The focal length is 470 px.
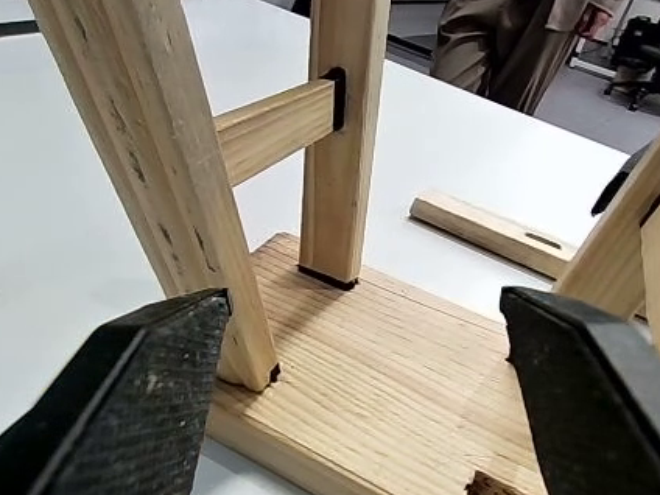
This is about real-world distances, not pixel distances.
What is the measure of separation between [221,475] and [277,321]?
3.24 inches

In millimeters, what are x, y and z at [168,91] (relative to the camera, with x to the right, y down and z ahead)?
(-42, -41, 127)

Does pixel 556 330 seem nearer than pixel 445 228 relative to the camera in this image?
Yes

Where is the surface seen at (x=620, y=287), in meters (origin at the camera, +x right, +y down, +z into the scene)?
(0.124, 0.017, 0.195)

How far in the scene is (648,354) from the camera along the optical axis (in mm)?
62

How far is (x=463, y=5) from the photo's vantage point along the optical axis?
1126mm

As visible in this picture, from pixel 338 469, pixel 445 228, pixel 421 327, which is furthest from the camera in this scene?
pixel 445 228

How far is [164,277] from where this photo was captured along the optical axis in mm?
176

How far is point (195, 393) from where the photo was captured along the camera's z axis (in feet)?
0.276

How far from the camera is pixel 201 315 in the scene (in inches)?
3.48

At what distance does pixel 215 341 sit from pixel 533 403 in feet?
0.201

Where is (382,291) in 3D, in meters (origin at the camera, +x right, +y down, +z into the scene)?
(0.033, 0.028, 0.290)

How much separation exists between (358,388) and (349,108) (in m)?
0.137

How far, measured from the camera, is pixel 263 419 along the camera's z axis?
0.204 meters

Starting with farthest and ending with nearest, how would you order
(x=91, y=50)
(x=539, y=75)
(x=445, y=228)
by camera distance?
(x=539, y=75)
(x=445, y=228)
(x=91, y=50)

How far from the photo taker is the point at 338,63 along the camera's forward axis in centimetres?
22.4

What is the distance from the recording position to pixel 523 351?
8.7 cm

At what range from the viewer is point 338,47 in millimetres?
221

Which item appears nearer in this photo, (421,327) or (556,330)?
(556,330)

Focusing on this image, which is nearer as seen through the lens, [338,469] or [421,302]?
[338,469]

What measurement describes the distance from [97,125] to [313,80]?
0.108 m

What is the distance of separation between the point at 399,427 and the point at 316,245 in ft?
0.386

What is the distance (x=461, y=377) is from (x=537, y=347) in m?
0.173
